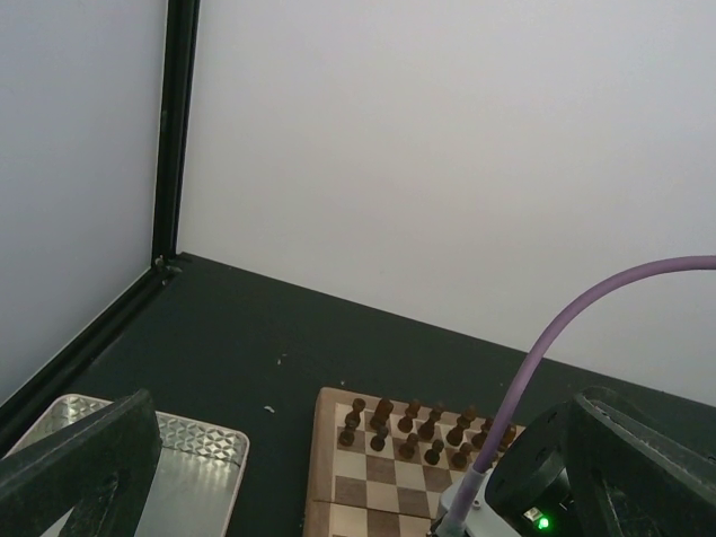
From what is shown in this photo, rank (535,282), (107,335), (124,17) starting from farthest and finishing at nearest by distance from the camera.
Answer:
1. (535,282)
2. (107,335)
3. (124,17)

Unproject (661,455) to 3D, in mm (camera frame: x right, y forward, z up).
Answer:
(46, 66, -28)

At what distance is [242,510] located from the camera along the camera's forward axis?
1.278 feet

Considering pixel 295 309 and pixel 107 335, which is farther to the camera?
pixel 295 309

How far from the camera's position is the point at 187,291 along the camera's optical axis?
64.1 cm

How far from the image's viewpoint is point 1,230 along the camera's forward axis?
0.39 metres

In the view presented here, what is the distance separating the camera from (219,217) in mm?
718

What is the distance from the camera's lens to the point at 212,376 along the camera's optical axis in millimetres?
515

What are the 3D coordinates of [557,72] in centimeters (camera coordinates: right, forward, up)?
(26.4, 57.8, 25.8)

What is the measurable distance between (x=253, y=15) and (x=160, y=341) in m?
0.44

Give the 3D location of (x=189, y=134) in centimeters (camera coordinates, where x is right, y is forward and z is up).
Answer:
(-25.2, 66.1, 20.0)

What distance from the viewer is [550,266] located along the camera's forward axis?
70.7 cm

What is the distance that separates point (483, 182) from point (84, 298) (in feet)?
1.86

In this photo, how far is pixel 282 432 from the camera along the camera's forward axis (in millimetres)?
473

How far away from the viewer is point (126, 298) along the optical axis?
62.6 centimetres

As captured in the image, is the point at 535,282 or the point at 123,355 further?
the point at 535,282

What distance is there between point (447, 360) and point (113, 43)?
0.58 meters

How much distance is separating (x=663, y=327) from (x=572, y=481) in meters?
0.81

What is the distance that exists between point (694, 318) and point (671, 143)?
12.27 inches

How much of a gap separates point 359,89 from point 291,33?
114 mm

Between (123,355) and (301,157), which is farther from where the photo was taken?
(301,157)

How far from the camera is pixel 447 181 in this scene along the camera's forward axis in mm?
659

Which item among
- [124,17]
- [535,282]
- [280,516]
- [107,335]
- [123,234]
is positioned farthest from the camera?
[535,282]
